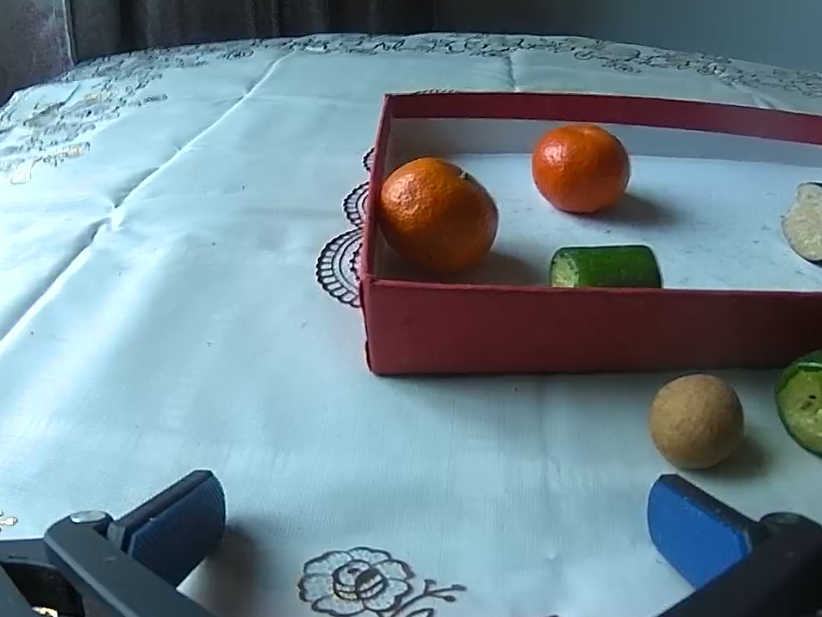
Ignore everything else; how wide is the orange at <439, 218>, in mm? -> That'd be about 44 mm.
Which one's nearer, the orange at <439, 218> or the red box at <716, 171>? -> The orange is closer to the camera.
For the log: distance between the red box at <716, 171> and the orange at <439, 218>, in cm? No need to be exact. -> 20 cm
